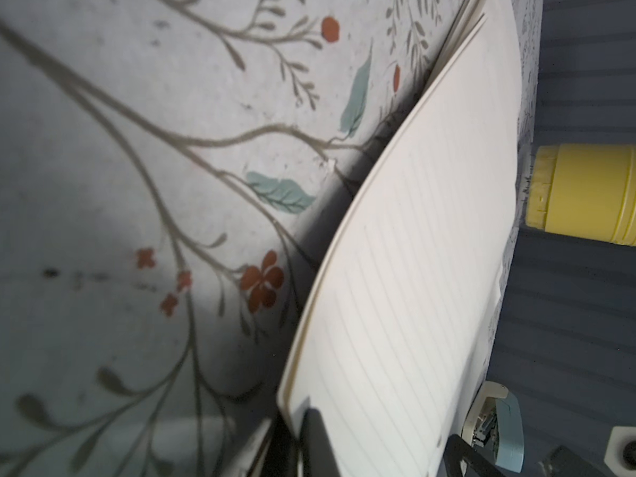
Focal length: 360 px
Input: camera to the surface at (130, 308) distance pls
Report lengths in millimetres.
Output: 62 millimetres
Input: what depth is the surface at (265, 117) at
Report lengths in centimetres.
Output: 8.2 centimetres
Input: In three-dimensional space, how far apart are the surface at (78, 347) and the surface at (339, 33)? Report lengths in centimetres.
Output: 9.5 centimetres
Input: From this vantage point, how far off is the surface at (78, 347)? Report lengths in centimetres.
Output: 5.5 centimetres
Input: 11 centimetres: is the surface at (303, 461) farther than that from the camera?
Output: no
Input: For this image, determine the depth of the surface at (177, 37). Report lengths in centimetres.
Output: 6.0 centimetres
